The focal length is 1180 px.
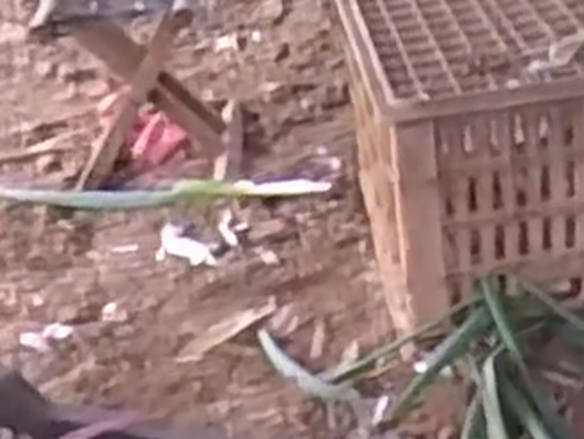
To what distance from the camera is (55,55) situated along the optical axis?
7.171 feet

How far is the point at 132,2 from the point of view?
169.2cm

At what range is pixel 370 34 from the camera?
4.439 ft

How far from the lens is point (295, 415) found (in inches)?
48.61

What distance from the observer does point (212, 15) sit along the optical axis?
228.3 cm

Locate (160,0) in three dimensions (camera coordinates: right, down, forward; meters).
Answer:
(-0.176, -0.301, 1.695)

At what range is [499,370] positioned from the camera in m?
1.189

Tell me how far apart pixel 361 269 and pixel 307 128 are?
408 millimetres

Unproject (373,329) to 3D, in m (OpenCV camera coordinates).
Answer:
(0.095, 0.126, 1.356)

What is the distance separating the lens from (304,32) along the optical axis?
7.008ft

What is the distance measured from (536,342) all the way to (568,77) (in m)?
0.297

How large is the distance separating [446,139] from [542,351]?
0.260 m

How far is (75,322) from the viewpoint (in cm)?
145.6

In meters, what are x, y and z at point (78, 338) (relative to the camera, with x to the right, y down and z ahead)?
(-0.242, 0.139, 1.426)

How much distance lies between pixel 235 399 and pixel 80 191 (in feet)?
1.789

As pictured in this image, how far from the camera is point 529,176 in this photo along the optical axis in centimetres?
120.8
